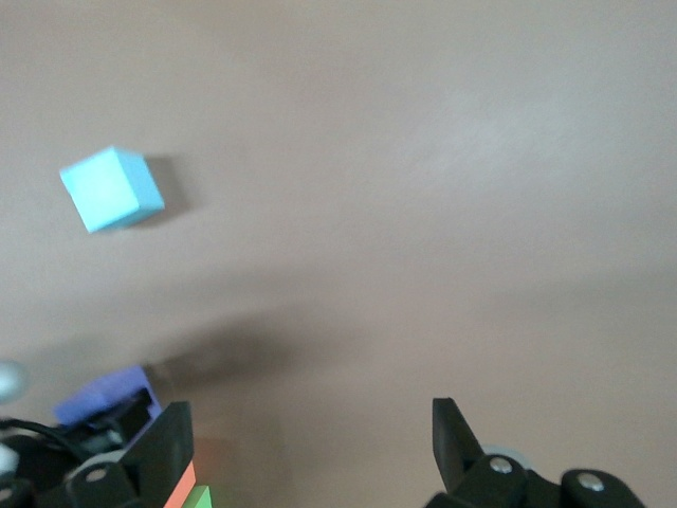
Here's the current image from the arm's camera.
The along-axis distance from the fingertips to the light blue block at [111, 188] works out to 9.2 in.
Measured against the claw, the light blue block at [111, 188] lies left.
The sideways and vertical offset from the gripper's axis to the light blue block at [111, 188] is 8.0 in to the left and 3.8 in up.
